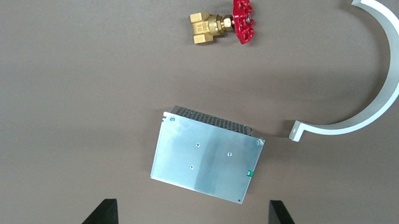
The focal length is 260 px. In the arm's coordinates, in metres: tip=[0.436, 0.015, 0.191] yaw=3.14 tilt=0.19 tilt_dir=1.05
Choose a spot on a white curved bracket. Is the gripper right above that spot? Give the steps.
White curved bracket: pixel (385, 82)
Spot straight below the gripper: (212, 134)
Error right in the image ≈ 0.213 m
Error up in the image ≈ 0.060 m
Image right, in the arm's axes = (cos(yaw), sin(yaw)) = (cos(3.14), sin(3.14)) = (-1.000, 0.002)
Image up, in the arm's axes = (-sin(yaw), cos(yaw)) = (-0.002, -1.000)
Move = error right × image right + error up × image up = 0.213 × (-1.000, 0.002) + 0.060 × (-0.002, -1.000) = (-0.213, -0.060) m
Goal = tip + move = (0.436, 0.015) + (-0.213, -0.060) = (0.223, -0.045) m
Distance to move = √((-0.213)² + (-0.060)²) = 0.221 m
Lined up (within 0.02 m)? 0.221 ≥ 0.02, so no
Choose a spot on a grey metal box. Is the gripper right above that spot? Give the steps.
Grey metal box: pixel (207, 161)
Spot straight below the gripper: (212, 134)
Error right in the image ≈ -0.008 m
Error up in the image ≈ -0.037 m
Image right, in the arm's axes = (cos(yaw), sin(yaw)) = (cos(3.14), sin(3.14)) = (-1.000, 0.002)
Image up, in the arm's axes = (-sin(yaw), cos(yaw)) = (-0.002, -1.000)
Move = error right × image right + error up × image up = -0.008 × (-1.000, 0.002) + (-0.037) × (-0.002, -1.000) = (0.008, 0.037) m
Goal = tip + move = (0.436, 0.015) + (0.008, 0.037) = (0.444, 0.052) m
Distance to move = √(0.008² + 0.037²) = 0.038 m
Lined up (within 0.02 m)? 0.038 ≥ 0.02, so no
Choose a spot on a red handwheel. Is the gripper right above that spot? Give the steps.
Red handwheel: pixel (242, 20)
Spot straight below the gripper: (212, 134)
Error right in the image ≈ 0.035 m
Error up in the image ≈ 0.133 m
Image right, in the arm's axes = (cos(yaw), sin(yaw)) = (cos(3.14), sin(3.14)) = (-1.000, 0.002)
Image up, in the arm's axes = (-sin(yaw), cos(yaw)) = (-0.002, -1.000)
Move = error right × image right + error up × image up = 0.035 × (-1.000, 0.002) + 0.133 × (-0.002, -1.000) = (-0.035, -0.133) m
Goal = tip + move = (0.436, 0.015) + (-0.035, -0.133) = (0.401, -0.118) m
Distance to move = √((-0.035)² + (-0.133)²) = 0.138 m
Lined up (within 0.02 m)? 0.138 ≥ 0.02, so no
